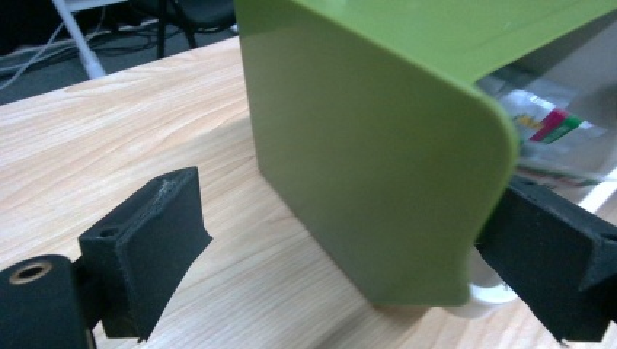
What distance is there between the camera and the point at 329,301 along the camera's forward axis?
0.17m

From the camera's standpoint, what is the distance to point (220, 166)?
0.753 ft

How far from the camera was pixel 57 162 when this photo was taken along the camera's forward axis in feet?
0.76

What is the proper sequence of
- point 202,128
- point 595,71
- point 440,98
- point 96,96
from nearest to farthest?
point 440,98
point 595,71
point 202,128
point 96,96

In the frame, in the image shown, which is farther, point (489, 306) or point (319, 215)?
point (319, 215)

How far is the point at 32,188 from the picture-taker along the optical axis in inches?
8.40

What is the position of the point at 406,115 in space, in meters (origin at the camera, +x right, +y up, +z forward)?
(0.027, 0.016, 0.087)

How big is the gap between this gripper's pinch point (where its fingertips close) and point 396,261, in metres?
0.04

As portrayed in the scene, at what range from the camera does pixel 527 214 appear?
6.8 centimetres

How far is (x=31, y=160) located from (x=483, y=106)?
29.2 centimetres

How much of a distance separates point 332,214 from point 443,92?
0.09 meters

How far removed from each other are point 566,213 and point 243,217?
167 mm

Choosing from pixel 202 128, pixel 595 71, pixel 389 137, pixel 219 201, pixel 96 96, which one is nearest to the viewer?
pixel 389 137

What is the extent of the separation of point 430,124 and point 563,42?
132 millimetres

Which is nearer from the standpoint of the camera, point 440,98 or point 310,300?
point 440,98

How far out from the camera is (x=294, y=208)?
195 millimetres

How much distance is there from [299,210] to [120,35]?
1.94m

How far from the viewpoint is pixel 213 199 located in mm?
209

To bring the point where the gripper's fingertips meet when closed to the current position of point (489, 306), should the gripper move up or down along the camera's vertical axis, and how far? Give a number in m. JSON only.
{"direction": "down", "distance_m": 0.032}

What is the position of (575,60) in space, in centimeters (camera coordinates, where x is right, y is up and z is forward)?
(13.2, 5.7, 15.5)

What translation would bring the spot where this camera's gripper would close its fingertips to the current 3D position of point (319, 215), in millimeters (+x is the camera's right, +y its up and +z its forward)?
(-4, -14, 54)

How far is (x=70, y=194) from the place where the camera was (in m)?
0.21

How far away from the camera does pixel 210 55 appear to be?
1.112 feet

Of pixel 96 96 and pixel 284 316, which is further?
pixel 96 96

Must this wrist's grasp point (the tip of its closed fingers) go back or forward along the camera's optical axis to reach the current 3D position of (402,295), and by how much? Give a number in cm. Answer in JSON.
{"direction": "forward", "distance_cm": 1.8}

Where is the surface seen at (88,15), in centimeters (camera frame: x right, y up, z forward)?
(-111.6, 80.8, 158.4)

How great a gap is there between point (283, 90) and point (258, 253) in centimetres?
9.5
